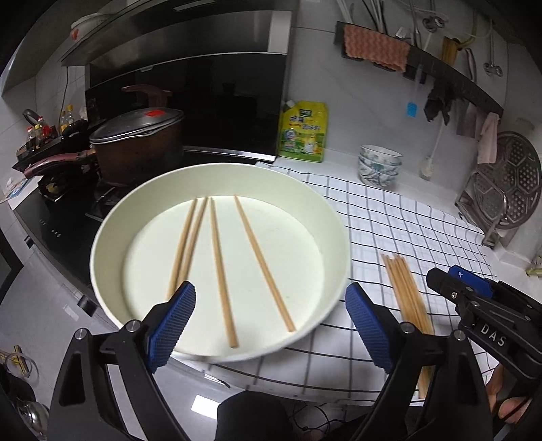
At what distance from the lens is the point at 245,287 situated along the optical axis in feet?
0.727

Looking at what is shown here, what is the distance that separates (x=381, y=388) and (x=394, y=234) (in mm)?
292

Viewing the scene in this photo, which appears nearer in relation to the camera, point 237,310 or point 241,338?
point 241,338

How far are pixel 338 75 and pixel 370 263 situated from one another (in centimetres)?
49.5

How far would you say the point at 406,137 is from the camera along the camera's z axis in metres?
0.484

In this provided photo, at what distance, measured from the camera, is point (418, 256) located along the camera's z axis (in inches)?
12.55

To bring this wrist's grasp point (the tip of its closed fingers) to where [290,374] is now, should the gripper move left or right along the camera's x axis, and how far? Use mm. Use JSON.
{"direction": "right", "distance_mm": 20}

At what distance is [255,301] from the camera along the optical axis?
20.9 centimetres

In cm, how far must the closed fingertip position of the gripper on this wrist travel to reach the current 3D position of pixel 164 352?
7.9

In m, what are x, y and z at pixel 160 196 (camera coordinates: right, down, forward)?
(-0.173, -0.048, 0.288)

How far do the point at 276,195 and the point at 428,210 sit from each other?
39.8cm

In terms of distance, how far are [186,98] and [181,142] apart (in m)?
0.266

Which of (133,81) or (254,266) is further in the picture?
(133,81)

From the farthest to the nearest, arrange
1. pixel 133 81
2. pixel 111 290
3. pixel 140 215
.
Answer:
pixel 133 81
pixel 140 215
pixel 111 290

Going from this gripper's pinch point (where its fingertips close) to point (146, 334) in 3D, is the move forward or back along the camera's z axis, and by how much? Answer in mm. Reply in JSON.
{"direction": "back", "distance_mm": 66}

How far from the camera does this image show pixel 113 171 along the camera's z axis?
270 millimetres

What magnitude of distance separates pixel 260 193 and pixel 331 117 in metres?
0.369

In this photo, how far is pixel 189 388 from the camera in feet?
2.090

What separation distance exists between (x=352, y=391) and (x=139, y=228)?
34.2 centimetres

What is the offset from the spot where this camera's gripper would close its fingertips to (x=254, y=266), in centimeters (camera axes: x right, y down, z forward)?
(-2.0, 1.2, 11.4)

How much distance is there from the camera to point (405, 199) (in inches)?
16.96

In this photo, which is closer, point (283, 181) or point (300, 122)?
point (283, 181)

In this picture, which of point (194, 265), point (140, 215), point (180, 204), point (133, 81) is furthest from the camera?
point (133, 81)

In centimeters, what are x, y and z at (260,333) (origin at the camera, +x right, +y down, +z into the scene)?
(-1.0, 10.2, 18.2)

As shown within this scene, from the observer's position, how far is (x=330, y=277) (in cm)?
22.3

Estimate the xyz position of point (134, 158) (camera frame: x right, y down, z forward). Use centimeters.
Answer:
(-21.9, -11.1, 26.9)

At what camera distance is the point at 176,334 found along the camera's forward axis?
8.3 centimetres
